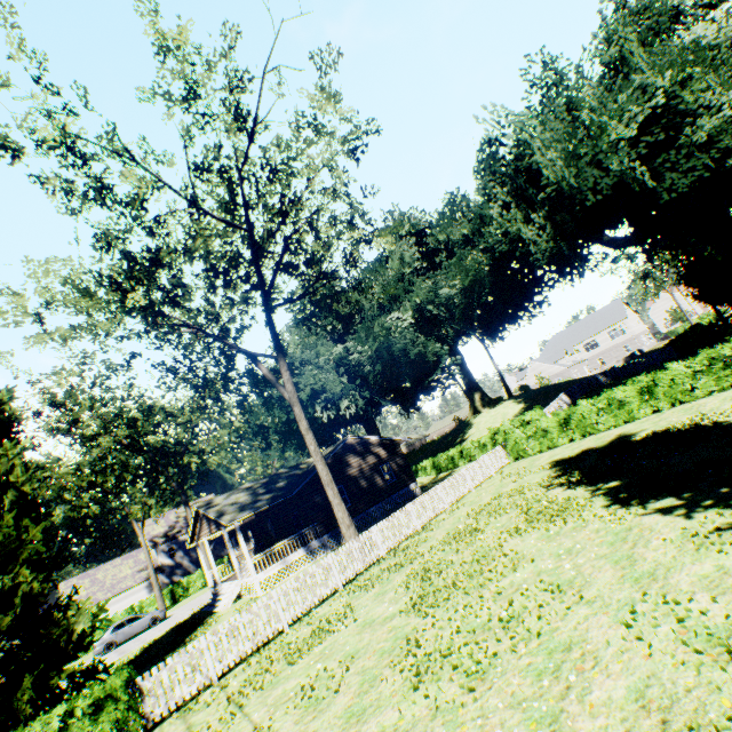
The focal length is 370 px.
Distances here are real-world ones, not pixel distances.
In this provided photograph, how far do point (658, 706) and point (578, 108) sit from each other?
36.6 m

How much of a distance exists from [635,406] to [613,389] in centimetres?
147

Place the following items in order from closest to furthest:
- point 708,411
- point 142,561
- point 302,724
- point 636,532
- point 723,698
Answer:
1. point 723,698
2. point 302,724
3. point 636,532
4. point 708,411
5. point 142,561

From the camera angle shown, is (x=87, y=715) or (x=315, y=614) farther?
(x=315, y=614)

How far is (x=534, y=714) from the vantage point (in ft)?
15.8

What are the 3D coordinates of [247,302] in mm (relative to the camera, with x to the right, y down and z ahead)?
(-6570, -3523, 20312)

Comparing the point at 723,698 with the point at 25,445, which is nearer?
the point at 723,698

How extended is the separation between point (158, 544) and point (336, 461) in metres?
39.4

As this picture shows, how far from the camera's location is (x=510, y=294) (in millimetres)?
44188

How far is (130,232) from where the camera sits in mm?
16625

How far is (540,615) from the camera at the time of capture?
6.74 m

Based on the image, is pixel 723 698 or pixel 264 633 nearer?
pixel 723 698

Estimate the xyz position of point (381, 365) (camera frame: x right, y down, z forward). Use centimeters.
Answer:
(171, -6, 4062)

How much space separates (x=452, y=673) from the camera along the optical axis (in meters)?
6.40

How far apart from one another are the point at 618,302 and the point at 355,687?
84995 mm

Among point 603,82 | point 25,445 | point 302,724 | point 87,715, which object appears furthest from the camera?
point 603,82

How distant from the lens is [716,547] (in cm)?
623

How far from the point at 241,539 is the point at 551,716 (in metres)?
20.7

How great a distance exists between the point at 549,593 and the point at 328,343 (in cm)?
3341

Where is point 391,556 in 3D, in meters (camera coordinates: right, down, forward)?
(1.10, 8.15, 15.67)

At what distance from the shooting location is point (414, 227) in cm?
4659

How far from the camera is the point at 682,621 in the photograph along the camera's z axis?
16.8ft

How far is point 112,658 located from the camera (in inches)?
958
